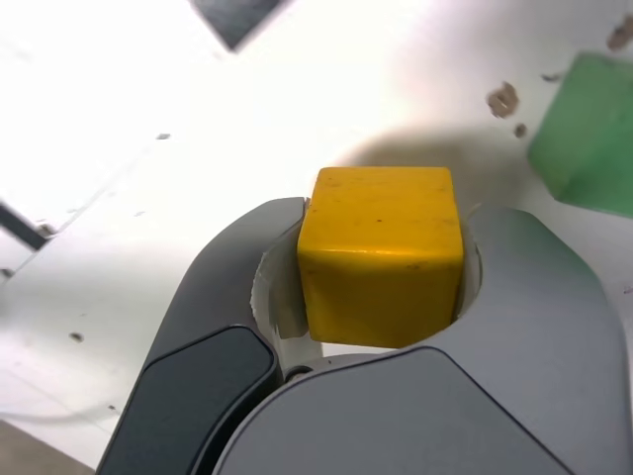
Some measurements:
Input: Find the distance between the yellow cube at <381, 251> and the camera. I need it in mm. No need to be exact. Number only.
Output: 92
Input: Between point <24, 307> and point <590, 389>, what's the distance? I need it in mm. No need to be exact. Number only.
Output: 340
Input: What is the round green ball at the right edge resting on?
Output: It's a block, not a ball; a white surface.
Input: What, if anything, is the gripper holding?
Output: The gripper is holding a yellow-orange cube between its fingers.
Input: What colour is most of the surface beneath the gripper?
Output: White
Input: When you look at this picture and think about how far things are from the camera, which would you say is nearer, point <24, 307> or point <600, 174>?
Output: point <600, 174>
